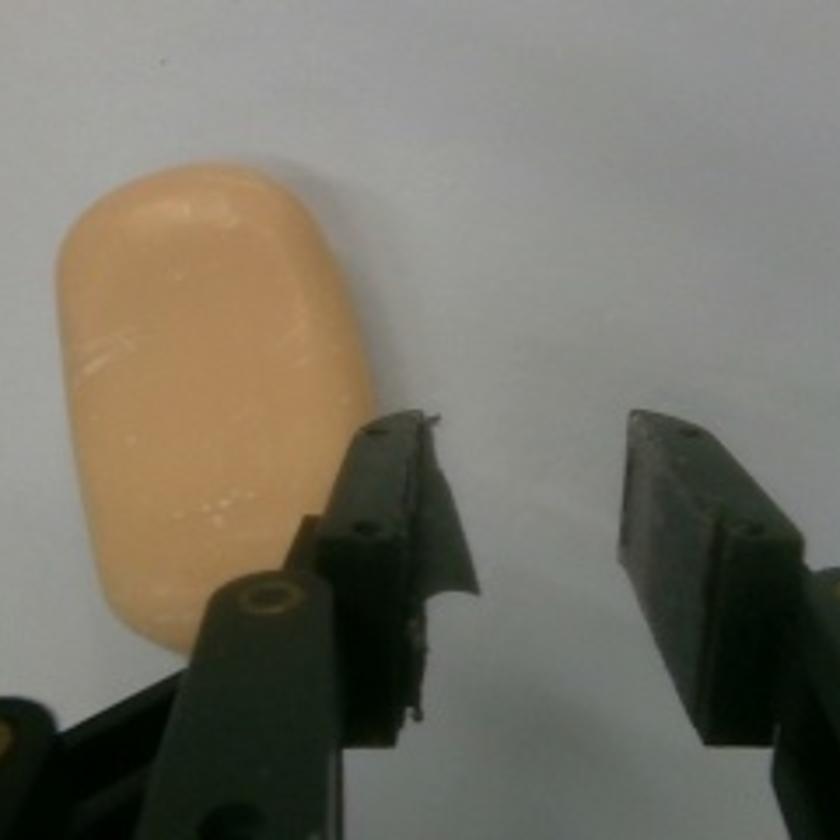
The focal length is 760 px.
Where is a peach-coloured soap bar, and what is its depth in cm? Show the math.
Location: (218, 379)
Opposite edges: (73, 430), (365, 372)
Apparent size = √((365 - 73)² + (430 - 372)²) = 298 px
True size ≈ 5.6 cm
Distance = focal length × true size / apparent size = 760 × 5.6 / 298 = 14.3 cm
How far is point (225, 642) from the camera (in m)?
0.06
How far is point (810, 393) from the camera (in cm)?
15.1
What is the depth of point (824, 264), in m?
0.15
